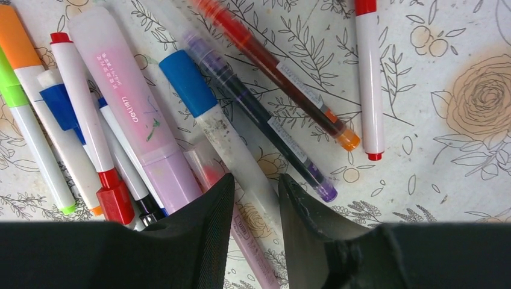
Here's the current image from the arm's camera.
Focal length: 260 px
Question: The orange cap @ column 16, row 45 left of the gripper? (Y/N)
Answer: Y

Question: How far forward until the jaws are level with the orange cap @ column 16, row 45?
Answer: 4.3 cm

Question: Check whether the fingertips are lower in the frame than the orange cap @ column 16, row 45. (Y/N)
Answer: Y

